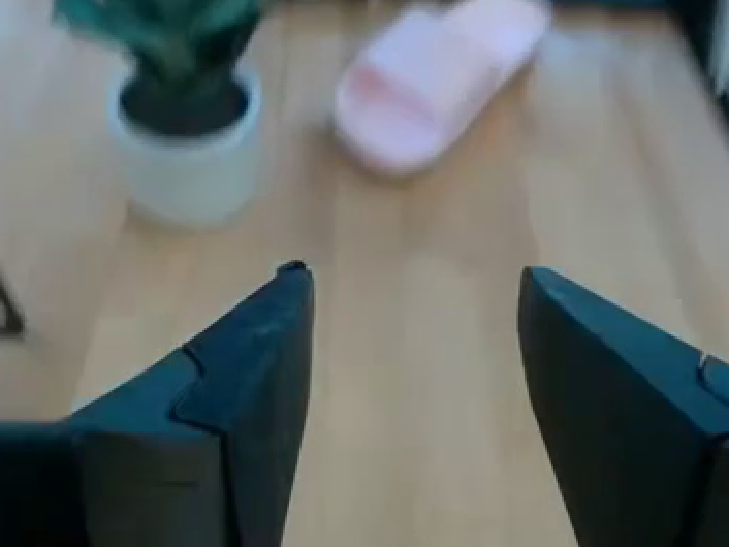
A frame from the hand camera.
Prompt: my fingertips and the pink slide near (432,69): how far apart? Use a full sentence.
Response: The pink slide near (432,69) is located 0.408 meters from the end effector's fingertips.

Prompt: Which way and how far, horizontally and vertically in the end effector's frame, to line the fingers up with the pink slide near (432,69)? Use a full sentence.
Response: Aligning the claw with the pink slide near (432,69) in the end effector's frame takes 0.057 meters right and 0.035 meters down.

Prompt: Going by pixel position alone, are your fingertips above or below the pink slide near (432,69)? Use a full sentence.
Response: In the picture, the fingertips are below the pink slide near (432,69).

